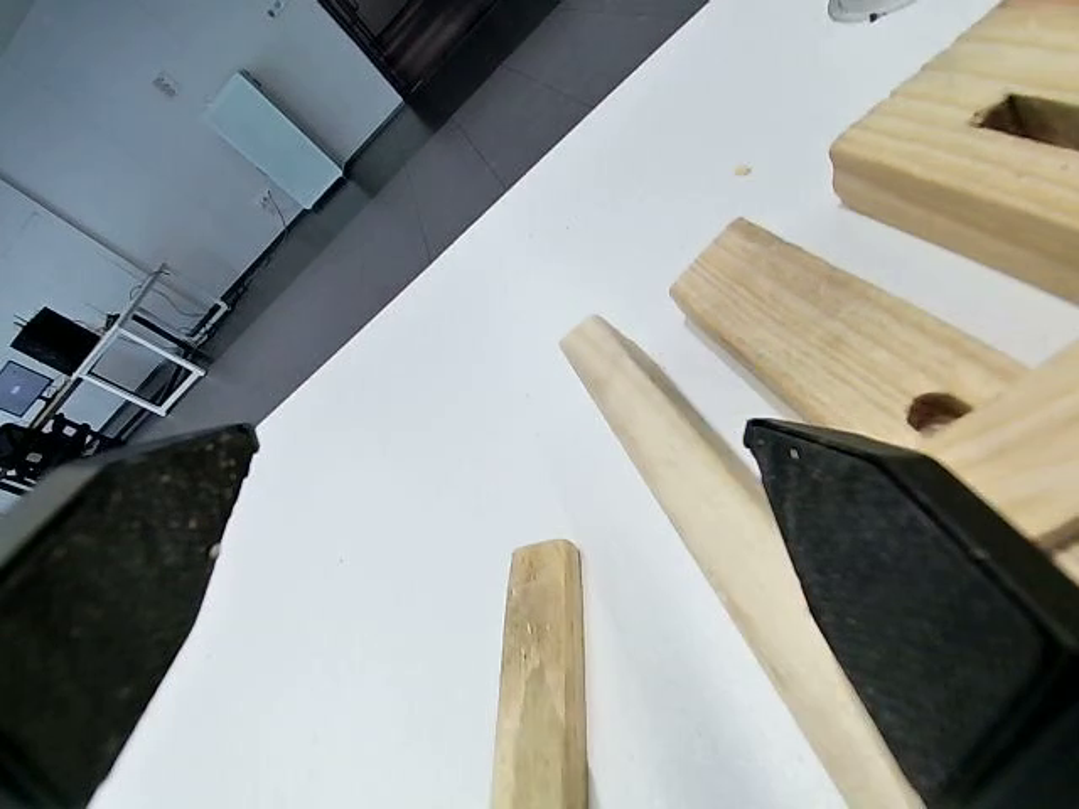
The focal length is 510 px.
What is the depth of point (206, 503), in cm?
8.1
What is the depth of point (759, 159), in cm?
22.4
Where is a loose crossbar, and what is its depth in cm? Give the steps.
Pixel: (543, 676)
Edges: (499, 674), (584, 674)
Apparent size = 584 - 499 = 85 px
Real size ≈ 2.6 cm
Depth = focal length * real size / apparent size = 510 * 2.6 / 85 = 15.6 cm
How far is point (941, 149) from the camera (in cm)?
13.8
